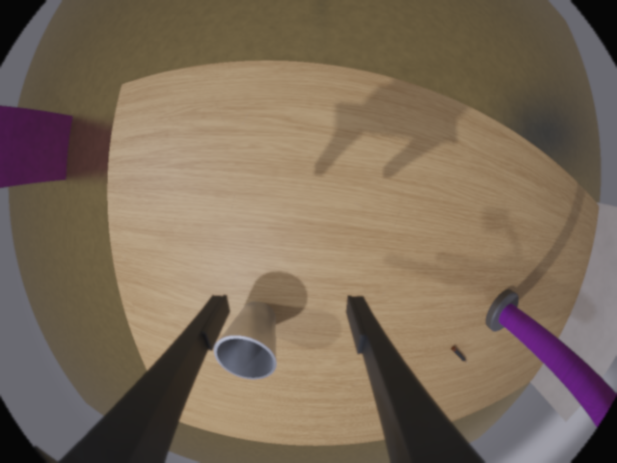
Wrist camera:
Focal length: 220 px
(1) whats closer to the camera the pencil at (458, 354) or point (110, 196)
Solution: point (110, 196)
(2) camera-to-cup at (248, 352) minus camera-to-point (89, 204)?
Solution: -725 mm
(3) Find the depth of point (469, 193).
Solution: 248 mm
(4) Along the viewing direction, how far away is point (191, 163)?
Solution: 235 mm
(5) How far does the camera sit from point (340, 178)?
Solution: 243 mm
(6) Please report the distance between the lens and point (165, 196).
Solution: 242 mm
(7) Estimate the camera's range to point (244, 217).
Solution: 251 mm
